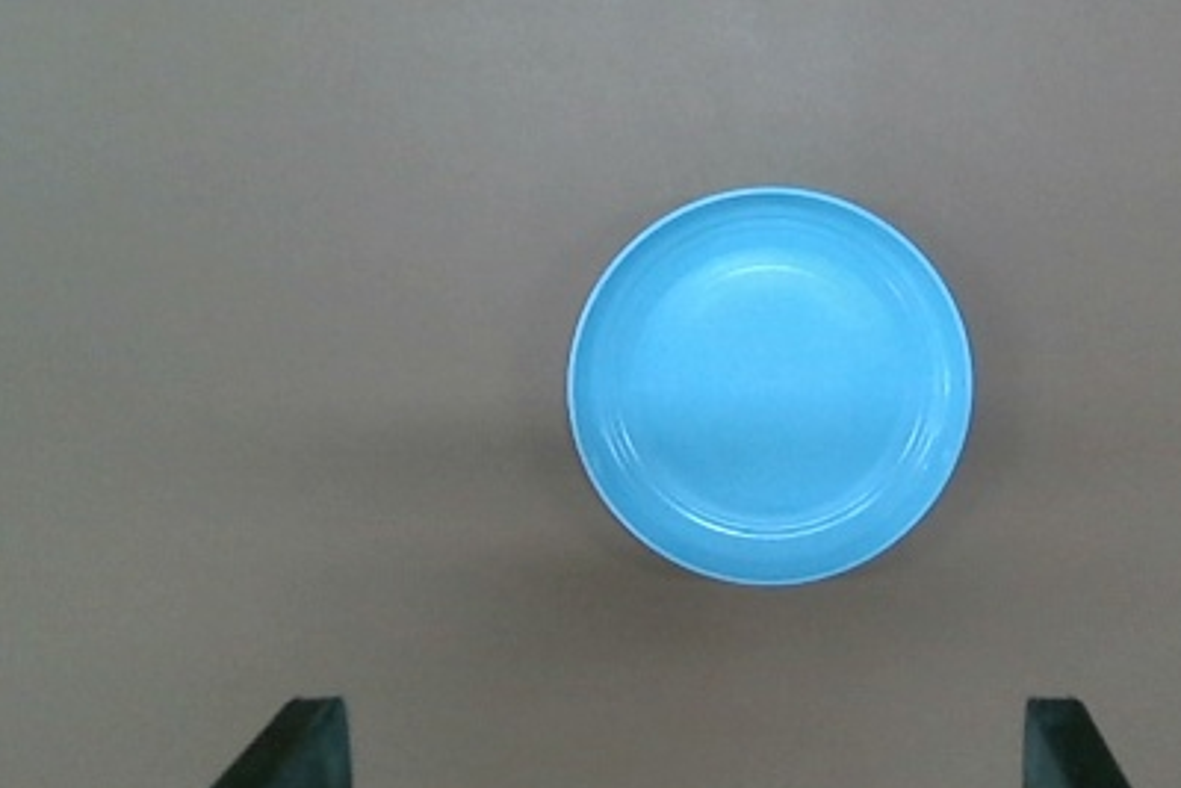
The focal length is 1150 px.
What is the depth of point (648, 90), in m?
0.571
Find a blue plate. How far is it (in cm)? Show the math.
Pixel: (769, 358)
Edges: (568, 386), (969, 386)
Apparent size = 969 - 568 = 401 px
Physical size ≈ 19.8 cm
Depth = focal length * physical size / apparent size = 1150 * 19.8 / 401 = 56.8 cm
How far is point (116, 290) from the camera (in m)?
0.568
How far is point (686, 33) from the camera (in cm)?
56.9
